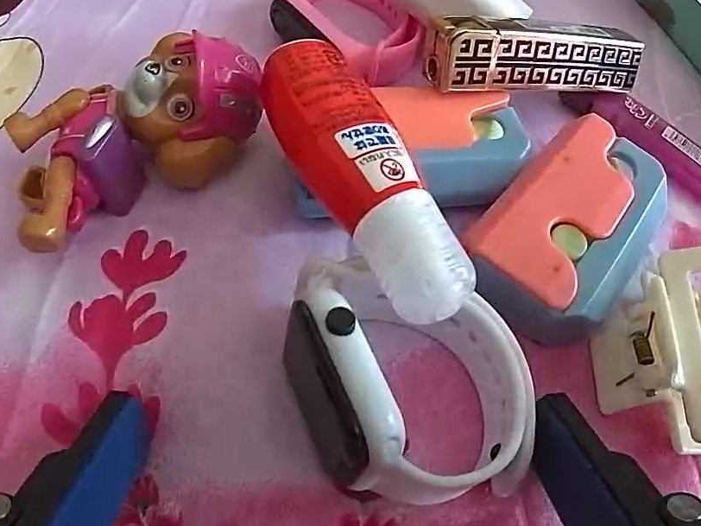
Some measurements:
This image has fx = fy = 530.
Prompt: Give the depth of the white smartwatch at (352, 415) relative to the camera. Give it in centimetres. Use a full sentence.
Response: The camera is separated from the white smartwatch at (352, 415) by 9.0 cm.

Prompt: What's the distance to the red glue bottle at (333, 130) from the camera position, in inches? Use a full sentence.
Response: The camera is separated from the red glue bottle at (333, 130) by 4.4 in.

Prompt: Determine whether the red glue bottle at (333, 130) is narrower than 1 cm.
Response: No

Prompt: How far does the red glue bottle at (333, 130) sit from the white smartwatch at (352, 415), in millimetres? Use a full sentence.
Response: The 3D distance between the white smartwatch at (352, 415) and the red glue bottle at (333, 130) comes to 60 mm.

